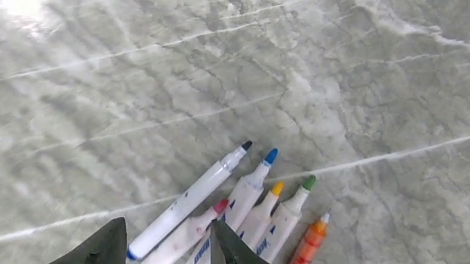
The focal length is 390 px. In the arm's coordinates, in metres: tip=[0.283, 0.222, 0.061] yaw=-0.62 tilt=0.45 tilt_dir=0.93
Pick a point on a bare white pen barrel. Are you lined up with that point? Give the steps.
Bare white pen barrel: at (196, 194)
Going straight down, the gripper lands at: (169, 175)
Offset right in the image ≈ 0.013 m
Offset up in the image ≈ -0.007 m
Image right, in the arm's axes = (cos(yaw), sin(yaw)) = (cos(-0.62), sin(-0.62)) = (0.814, -0.581)
Image up, in the arm's axes = (-sin(yaw), cos(yaw)) = (0.581, 0.814)
Move = offset right × image right + offset up × image up = 0.013 × (0.814, -0.581) + (-0.007) × (0.581, 0.814) = (0.007, -0.013) m
Goal = tip + move = (0.283, 0.222) + (0.007, -0.013) = (0.290, 0.209) m
Length of the move = √(0.007² + (-0.013)²) = 0.015 m
Lined up (within 0.02 m)? 0.015 < 0.02, so yes
